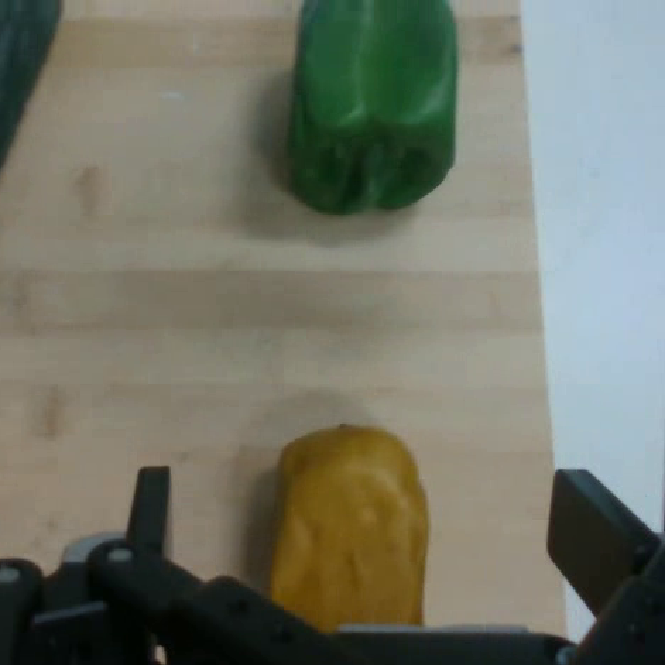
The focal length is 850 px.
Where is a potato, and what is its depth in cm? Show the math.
Pixel: (353, 521)
Endpoints: (275, 523), (428, 534)
Apparent size = sqrt((428 - 275)^2 + (534 - 523)^2) = 153 px
Actual size ≈ 4.9 cm
Depth = focal length * actual size / apparent size = 850 * 4.9 / 153 = 27.2 cm
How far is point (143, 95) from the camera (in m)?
0.370
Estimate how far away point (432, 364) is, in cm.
33.6
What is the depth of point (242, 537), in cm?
32.4
